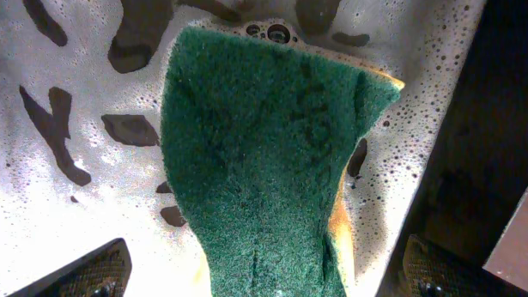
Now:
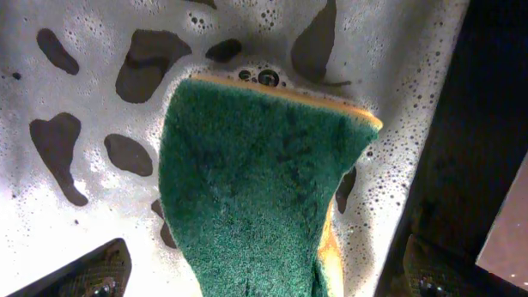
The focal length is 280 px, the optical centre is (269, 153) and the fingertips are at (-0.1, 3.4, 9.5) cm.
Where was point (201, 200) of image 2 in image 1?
[207, 164]
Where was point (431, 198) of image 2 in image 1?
[452, 168]
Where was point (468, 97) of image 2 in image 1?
[499, 56]
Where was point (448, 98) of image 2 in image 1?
[476, 58]
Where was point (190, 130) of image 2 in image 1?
[193, 85]
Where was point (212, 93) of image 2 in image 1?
[218, 40]
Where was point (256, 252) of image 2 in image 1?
[264, 222]
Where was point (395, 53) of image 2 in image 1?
[417, 7]
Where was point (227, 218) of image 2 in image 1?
[234, 185]
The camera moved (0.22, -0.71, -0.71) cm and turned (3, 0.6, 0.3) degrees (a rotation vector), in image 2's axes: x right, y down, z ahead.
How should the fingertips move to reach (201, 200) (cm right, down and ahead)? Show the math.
In image 1: (207, 164)
Lens distortion: small
With the camera's turn undone = (207, 164) rotated by (-3, -0.6, -0.3) degrees = (204, 179)
Shift in y = 179 - 200 = -21 px
Pixels from centre = 179 - 153 = 26 px
Depth = (focal length × move down - pixels from centre × move ahead) / shift = (280 × (-0.71) - 26 × (-0.71)) / (-21) = (-198.8 - (-18.46)) / (-21) = -180.34 / (-21) = 8.6 cm
Right of the camera = (x - centre x) × depth / focal length = (201 - 269) × 8.6 / 280 = -2.1 cm
Down from the camera = (y - centre y) × depth / focal length = (200 - 153) × 8.6 / 280 = 1.4 cm
From the fingertips = (right, down, depth) - fingertips = (-2.1, 1.4, 8.6) - (-0.1, 3.4, 9.5) = (-2.0, -2.0, -0.9) cm
Is that point where the fingertips would close? no
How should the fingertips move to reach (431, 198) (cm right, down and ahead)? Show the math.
In image 1: (452, 168)
Lens distortion: small
With the camera's turn undone = (452, 168) rotated by (-3, -0.6, -0.3) degrees = (449, 182)
Shift in x = 449 - 431 = 18 px
Pixels from centre = 449 - 269 = 180 px
Depth = (focal length × move right - pixels from centre × move ahead) / shift = (280 × 0.22 - 180 × (-0.71)) / 18 = (61.6 - (-127.8)) / 18 = 189.4 / 18 = 10.5 cm
Right of the camera = (x - centre x) × depth / focal length = (431 - 269) × 10.5 / 280 = 6.1 cm
Down from the camera = (y - centre y) × depth / focal length = (198 - 153) × 10.5 / 280 = 1.7 cm
From the fingertips = (right, down, depth) - fingertips = (6.1, 1.7, 10.5) - (-0.1, 3.4, 9.5) = (6.2, -1.7, 1.0) cm
Is that point where the fingertips would close? no
